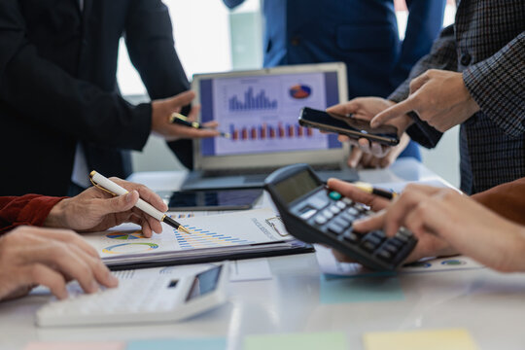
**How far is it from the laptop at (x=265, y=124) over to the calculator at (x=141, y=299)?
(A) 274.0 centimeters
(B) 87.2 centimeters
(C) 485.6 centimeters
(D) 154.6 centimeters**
(B) 87.2 centimeters

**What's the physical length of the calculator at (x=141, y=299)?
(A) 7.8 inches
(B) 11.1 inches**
(A) 7.8 inches

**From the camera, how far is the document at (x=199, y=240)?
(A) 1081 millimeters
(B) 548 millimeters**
(A) 1081 millimeters

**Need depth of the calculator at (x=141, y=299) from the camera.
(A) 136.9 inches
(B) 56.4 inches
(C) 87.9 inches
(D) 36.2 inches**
(D) 36.2 inches

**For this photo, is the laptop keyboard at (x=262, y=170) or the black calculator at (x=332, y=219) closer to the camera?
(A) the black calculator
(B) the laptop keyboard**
(A) the black calculator

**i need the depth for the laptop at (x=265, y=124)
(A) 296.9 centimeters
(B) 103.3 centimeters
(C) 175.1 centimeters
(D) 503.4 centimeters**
(C) 175.1 centimeters

